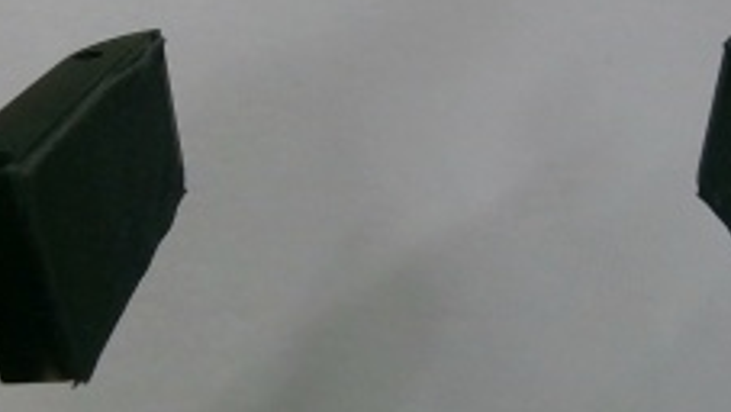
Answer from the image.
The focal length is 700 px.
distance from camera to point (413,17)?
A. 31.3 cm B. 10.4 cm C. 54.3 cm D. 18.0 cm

D. 18.0 cm

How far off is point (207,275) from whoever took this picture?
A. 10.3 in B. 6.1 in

B. 6.1 in

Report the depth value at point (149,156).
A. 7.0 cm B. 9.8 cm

B. 9.8 cm

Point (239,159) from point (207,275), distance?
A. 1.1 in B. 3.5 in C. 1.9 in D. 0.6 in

A. 1.1 in

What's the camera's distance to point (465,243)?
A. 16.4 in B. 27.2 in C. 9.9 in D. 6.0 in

D. 6.0 in

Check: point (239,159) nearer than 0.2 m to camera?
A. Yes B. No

A. Yes

